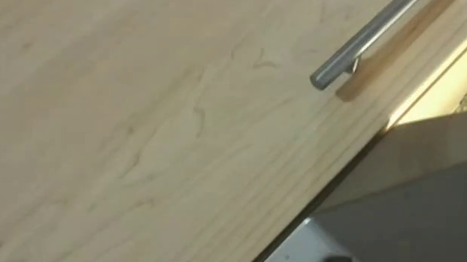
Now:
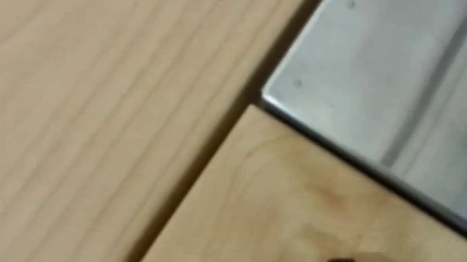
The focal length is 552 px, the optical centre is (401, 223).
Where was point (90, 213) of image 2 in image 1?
out of view
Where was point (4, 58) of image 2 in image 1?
out of view
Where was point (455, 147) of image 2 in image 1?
out of view
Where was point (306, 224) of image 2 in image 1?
out of view
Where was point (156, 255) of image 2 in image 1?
out of view
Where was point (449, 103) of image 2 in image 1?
out of view
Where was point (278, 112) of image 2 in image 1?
out of view
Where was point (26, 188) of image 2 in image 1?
out of view
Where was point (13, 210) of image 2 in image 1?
out of view
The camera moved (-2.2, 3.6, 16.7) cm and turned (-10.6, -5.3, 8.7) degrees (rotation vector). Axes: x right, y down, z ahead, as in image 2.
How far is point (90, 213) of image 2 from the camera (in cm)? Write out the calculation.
Same point in image 1: out of view, so can't triangulate
Depth by eye ≈ 15.9 cm
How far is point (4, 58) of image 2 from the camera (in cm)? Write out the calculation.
Same point in image 1: out of view, so can't triangulate
Depth by eye ≈ 16.1 cm
